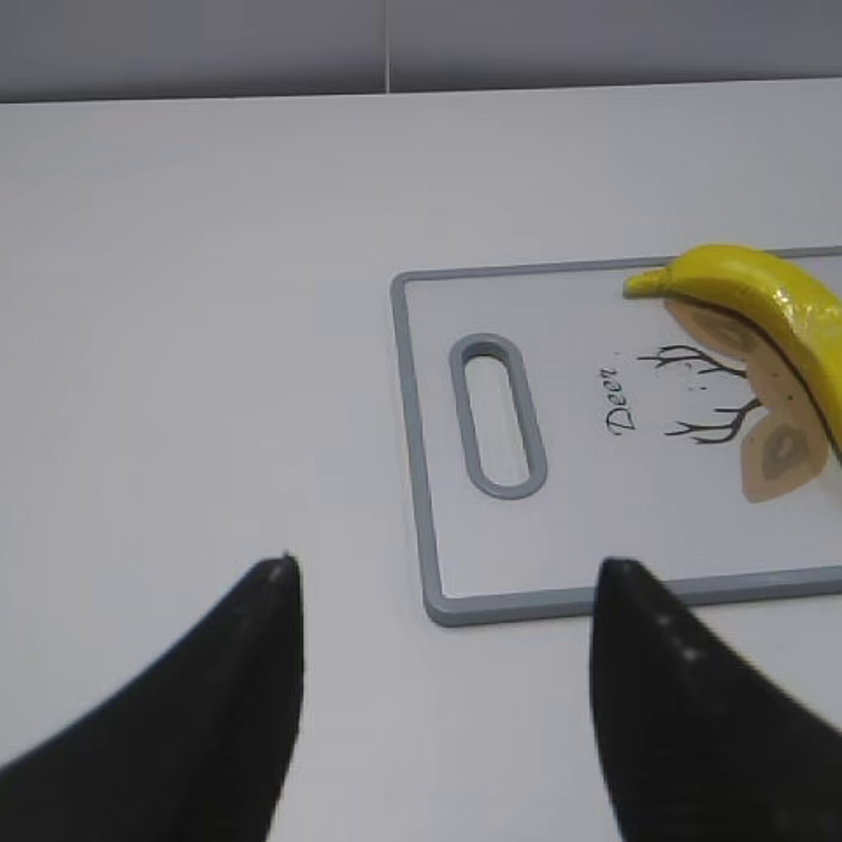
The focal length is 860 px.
**Question:** If we only count the gripper's forward direction, how far is the board seen at (446, 528) from the fingertips?
(a) 10.2 inches
(b) 16.9 inches
(c) 6.2 inches
(d) 27.8 inches
**Answer:** (a) 10.2 inches

